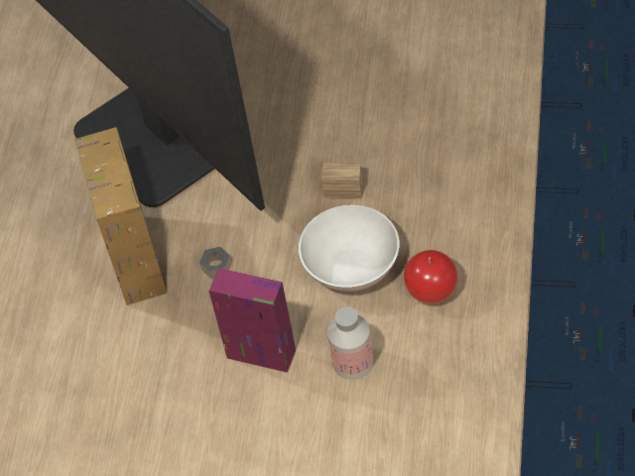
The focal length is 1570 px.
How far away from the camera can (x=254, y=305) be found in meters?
2.015

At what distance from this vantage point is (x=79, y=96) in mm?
2467

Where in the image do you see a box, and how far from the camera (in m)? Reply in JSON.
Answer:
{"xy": [253, 319], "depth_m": 2.045}

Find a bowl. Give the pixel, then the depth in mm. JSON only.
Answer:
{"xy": [348, 247], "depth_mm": 2240}

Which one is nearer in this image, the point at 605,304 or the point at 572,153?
the point at 605,304

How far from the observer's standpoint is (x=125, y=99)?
2441mm

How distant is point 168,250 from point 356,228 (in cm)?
27.5

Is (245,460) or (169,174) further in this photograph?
(169,174)

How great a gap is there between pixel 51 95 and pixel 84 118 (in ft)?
0.285

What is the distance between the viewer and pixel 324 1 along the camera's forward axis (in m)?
2.538

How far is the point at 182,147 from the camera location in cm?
237.3

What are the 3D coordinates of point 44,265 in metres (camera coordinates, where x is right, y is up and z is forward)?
(-0.396, -0.040, 2.279)

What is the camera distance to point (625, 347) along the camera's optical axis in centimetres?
305.6

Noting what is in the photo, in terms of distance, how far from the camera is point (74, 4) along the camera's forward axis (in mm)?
2296

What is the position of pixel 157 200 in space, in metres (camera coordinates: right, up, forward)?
(-0.236, 0.055, 2.317)

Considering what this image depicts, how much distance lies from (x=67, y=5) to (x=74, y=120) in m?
0.197

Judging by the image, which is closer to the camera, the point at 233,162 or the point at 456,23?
the point at 233,162

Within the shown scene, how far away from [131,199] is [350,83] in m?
0.501

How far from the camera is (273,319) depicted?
6.655 feet
